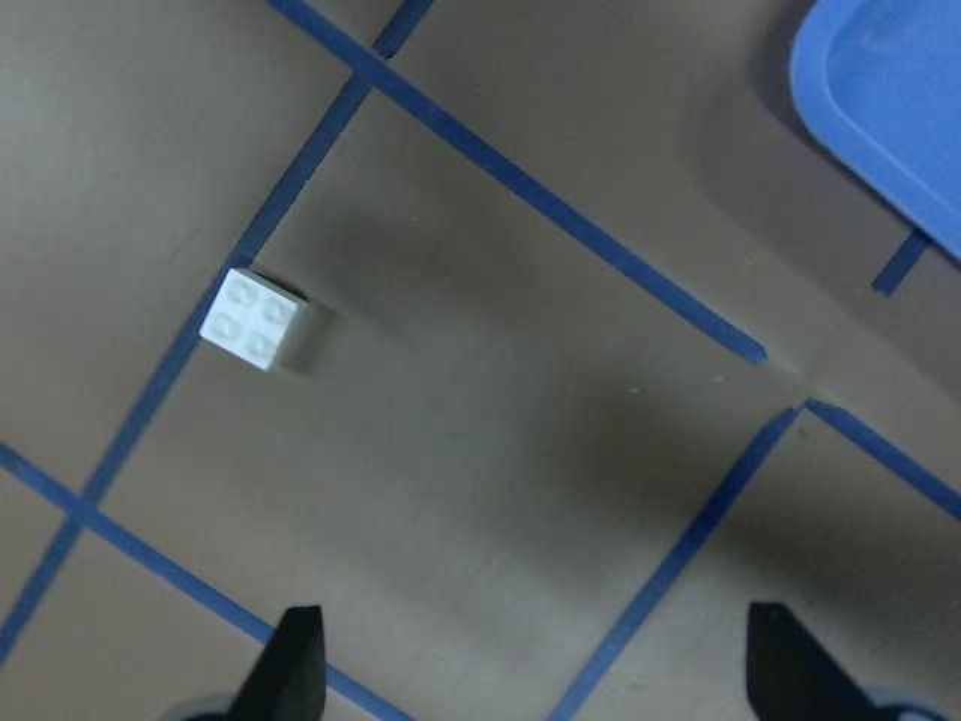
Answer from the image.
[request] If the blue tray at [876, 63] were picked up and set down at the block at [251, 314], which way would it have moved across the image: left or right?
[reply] left
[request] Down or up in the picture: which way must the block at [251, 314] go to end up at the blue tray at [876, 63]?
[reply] up
